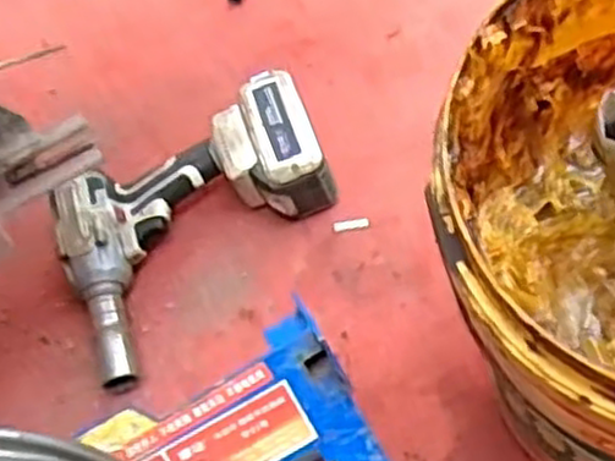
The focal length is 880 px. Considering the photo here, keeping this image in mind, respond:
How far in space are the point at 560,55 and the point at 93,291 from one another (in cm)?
44.5

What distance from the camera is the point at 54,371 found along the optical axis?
79.8cm

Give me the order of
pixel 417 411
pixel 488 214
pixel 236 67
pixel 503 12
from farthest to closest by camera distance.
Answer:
pixel 236 67 > pixel 417 411 > pixel 488 214 > pixel 503 12

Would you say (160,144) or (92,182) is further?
(160,144)

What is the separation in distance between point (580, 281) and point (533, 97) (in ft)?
0.393

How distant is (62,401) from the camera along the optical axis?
2.581ft

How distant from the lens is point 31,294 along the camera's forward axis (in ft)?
2.793

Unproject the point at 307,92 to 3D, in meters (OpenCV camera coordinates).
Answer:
(0.002, -0.135, 0.876)

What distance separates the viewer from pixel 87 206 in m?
0.798

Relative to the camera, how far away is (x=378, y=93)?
0.857m

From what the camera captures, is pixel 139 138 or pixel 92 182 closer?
pixel 92 182

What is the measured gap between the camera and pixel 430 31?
886 millimetres

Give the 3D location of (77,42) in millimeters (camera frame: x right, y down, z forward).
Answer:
(-234, -194, 962)

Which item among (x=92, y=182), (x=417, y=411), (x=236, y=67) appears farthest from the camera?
(x=236, y=67)

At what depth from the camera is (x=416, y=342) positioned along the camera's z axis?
2.410 ft

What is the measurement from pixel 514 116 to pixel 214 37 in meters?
0.463

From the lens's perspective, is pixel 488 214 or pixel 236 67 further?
pixel 236 67

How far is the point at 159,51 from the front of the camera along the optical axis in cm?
94.5

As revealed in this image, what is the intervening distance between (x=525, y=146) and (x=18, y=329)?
0.497 metres

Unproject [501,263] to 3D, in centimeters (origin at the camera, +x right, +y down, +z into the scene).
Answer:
(12.3, 2.1, 54.5)

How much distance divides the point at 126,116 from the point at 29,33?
0.471 feet

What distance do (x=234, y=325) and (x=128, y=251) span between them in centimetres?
11.1

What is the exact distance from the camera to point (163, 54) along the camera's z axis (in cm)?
94.3
